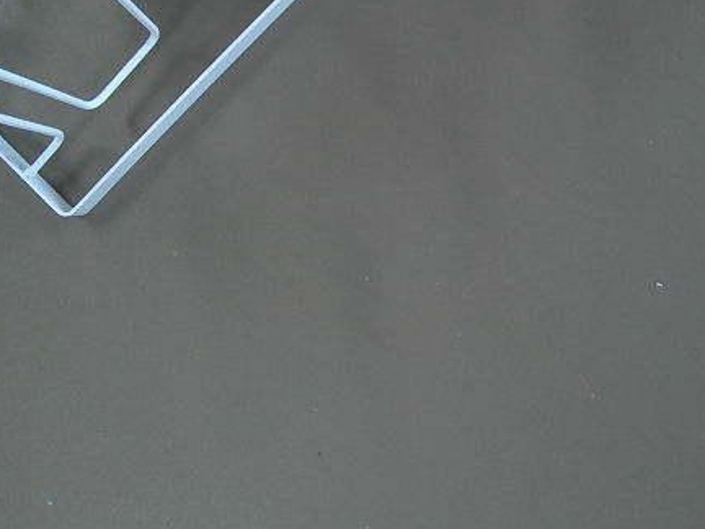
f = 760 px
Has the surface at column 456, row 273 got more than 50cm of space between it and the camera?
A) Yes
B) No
B

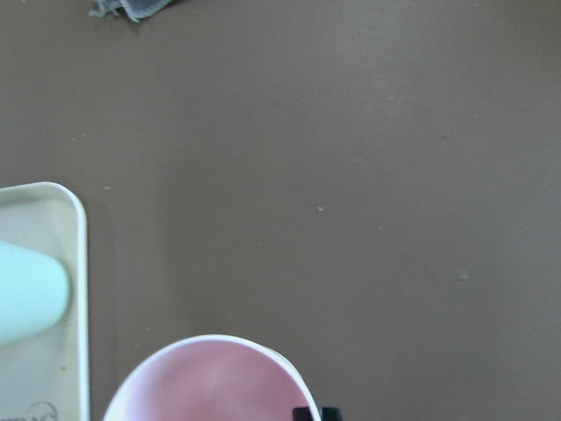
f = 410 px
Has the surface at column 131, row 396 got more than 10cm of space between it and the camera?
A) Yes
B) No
A

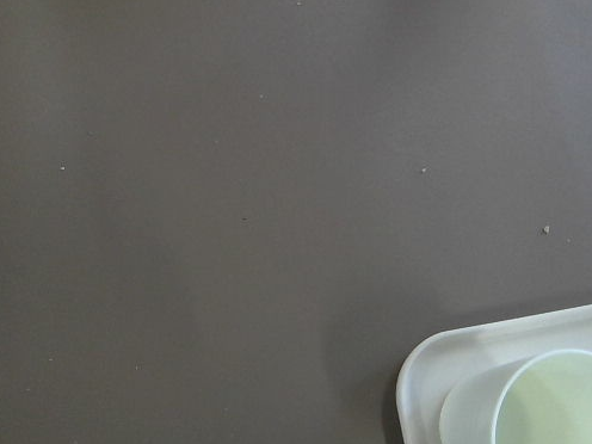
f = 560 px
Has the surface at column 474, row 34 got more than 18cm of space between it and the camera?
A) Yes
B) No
A

